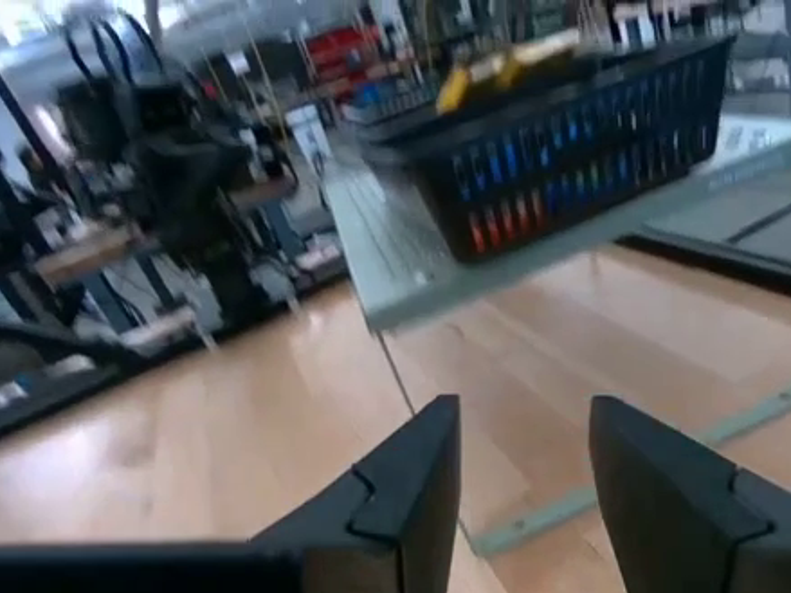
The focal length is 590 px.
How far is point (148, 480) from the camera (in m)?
0.479
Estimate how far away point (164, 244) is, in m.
0.646
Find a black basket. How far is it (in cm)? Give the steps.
Location: (521, 172)
Opposite edges: (546, 94), (588, 217)
Apparent span = sqrt((588 - 546)**2 + (217 - 94)**2) = 130 px
Physical span ~ 5.3 cm
Distance = focal length * physical span / apparent span = 590 * 5.3 / 130 = 24.1 cm
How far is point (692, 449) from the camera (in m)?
0.081
